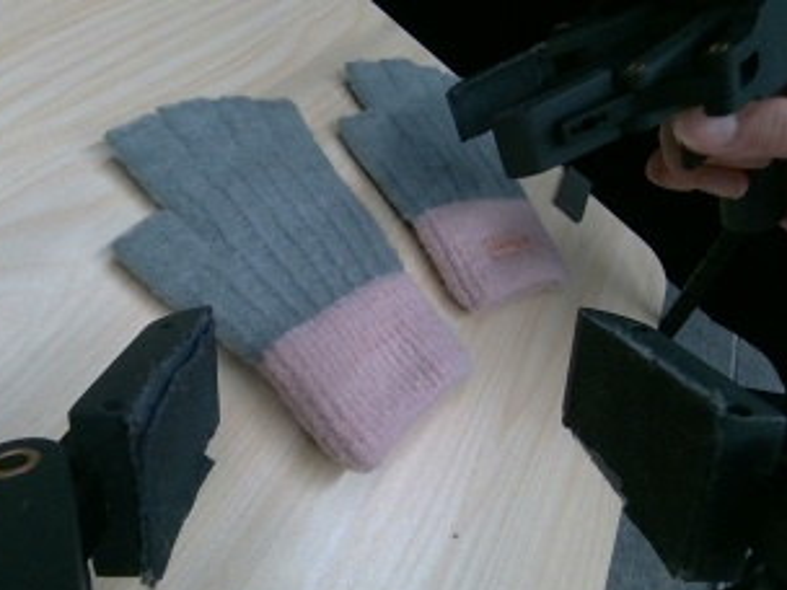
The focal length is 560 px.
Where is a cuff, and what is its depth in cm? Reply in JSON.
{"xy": [366, 363], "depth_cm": 19.9}
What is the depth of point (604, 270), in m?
0.326
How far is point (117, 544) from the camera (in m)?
0.068
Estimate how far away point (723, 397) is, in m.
0.070
